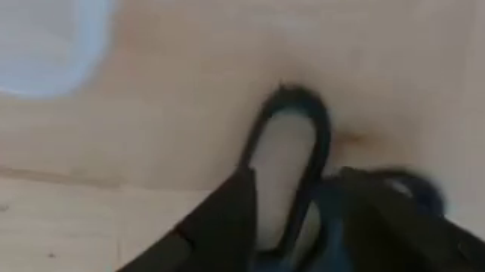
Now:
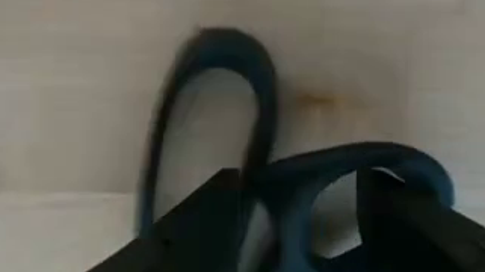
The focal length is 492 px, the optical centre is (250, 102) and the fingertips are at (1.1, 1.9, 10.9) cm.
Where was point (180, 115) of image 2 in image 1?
[264, 141]
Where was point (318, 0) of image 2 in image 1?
[362, 71]
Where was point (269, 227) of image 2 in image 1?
[319, 222]
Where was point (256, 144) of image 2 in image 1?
[312, 164]
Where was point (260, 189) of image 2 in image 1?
[313, 196]
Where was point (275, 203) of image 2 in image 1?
[326, 203]
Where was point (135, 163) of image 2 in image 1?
[228, 172]
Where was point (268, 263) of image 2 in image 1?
[313, 250]
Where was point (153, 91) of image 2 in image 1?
[246, 123]
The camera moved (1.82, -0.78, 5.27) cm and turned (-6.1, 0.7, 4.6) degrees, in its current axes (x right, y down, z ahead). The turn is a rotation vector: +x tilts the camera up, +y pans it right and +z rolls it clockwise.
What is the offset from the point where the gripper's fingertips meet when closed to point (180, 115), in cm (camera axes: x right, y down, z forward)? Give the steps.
Same point in image 1: (264, 141)
Lens distortion: small
Corrected for the turn = (264, 141) rotated by (6.1, -0.7, -4.6) degrees = (259, 88)
Parallax in x = 259 - 180 = 79 px
Pixels from centre = 259 - 250 = 9 px
Depth = (focal length * move right - pixels from centre * move ahead) / parallax = (492 * 1.82 - 9 * 5.27) / 79 = (895.44 - 47.43) / 79 = 848.01 / 79 = 10.7 cm
Right of the camera = (x - centre x) * depth / focal length = (180 - 250) * 10.7 / 492 = -1.5 cm
Down from the camera = (y - centre y) * depth / focal length = (115 - 102) * 10.7 / 492 = 0.3 cm
Offset = (right, down, depth) - fingertips = (-1.5, 0.3, 10.7) - (1.1, 1.9, 10.9) = (-2.6, -1.6, -0.2) cm
Would closing now pinch that exact spot? maybe
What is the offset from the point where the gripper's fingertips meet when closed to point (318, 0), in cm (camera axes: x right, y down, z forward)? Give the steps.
Same point in image 1: (362, 71)
Lens distortion: small
Corrected for the turn = (362, 71) rotated by (6.1, -0.7, -4.6) degrees = (352, 9)
Parallax in x = 352 - 318 = 34 px
Pixels from centre = 352 - 250 = 102 px
Depth = (focal length * move right - pixels from centre * move ahead) / parallax = (492 * 1.82 - 102 * 5.27) / 34 = (895.44 - 537.54) / 34 = 357.9 / 34 = 10.5 cm
Right of the camera = (x - centre x) * depth / focal length = (318 - 250) * 10.5 / 492 = 1.5 cm
Down from the camera = (y - centre y) * depth / focal length = (0 - 102) * 10.5 / 492 = -2.2 cm
Offset = (right, down, depth) - fingertips = (1.5, -2.2, 10.5) - (1.1, 1.9, 10.9) = (0.4, -4.1, -0.4) cm
Would closing now pinch that exact spot? no
